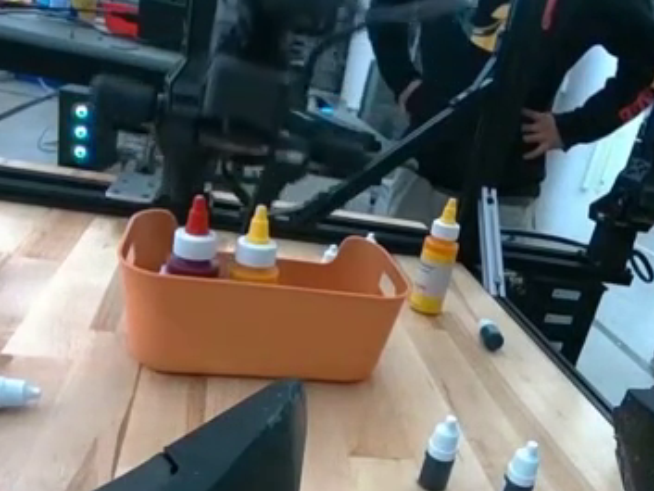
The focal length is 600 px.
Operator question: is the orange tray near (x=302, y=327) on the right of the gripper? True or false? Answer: false
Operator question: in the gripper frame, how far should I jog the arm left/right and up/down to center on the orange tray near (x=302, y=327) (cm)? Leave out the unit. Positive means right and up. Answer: -9.1, -11.0
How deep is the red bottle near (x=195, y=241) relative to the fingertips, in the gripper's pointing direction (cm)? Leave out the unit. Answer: 32.1
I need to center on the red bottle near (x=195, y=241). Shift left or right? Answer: left
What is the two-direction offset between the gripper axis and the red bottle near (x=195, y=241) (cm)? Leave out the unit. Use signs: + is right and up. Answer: -16.7, -5.1
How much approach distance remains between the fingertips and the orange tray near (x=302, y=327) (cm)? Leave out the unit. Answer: 30.5
